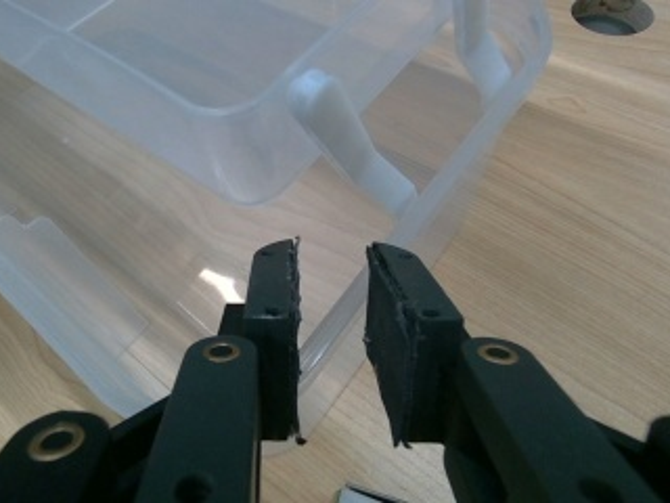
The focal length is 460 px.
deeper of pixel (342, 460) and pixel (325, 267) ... Pixel (325, 267).
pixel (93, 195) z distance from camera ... 10.1 inches.
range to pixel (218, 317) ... 8.5 inches.
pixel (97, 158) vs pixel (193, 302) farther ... Pixel (97, 158).
